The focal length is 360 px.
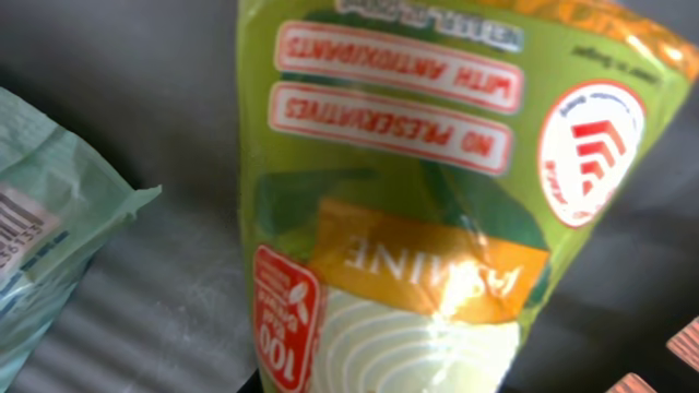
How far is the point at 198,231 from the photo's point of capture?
0.10 m

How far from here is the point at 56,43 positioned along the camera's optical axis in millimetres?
83

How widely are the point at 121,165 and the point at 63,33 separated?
0.106 ft

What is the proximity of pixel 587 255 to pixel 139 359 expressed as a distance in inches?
5.48

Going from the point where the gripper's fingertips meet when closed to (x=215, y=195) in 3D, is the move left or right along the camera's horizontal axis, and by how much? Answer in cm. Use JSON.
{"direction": "left", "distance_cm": 3.5}

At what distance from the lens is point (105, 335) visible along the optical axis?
0.11 metres

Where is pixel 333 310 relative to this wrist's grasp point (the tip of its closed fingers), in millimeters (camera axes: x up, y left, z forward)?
(15, 2, -36)

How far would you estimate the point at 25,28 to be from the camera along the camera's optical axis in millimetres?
81

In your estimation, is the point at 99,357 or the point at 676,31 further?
the point at 99,357

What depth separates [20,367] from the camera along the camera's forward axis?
103 mm

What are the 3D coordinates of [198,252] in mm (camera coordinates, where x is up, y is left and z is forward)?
(-16, 43, 100)

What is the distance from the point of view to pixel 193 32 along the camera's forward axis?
8.4 cm

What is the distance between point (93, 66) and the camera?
8.5 cm

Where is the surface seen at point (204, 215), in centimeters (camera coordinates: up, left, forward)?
(-0.5, 4.0, 9.7)

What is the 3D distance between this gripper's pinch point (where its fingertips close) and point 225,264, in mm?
38

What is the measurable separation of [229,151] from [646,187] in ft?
0.37

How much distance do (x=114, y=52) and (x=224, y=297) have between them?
7.0cm

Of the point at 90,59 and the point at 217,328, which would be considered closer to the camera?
the point at 90,59

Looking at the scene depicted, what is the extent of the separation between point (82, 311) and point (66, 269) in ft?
0.10

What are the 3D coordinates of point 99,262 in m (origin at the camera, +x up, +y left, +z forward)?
(-0.018, 0.071, 0.099)

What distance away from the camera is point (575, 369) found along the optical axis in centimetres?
10.3

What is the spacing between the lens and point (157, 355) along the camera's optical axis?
10.8 centimetres

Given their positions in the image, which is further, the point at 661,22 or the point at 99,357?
the point at 99,357

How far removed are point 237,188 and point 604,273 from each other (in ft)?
0.36
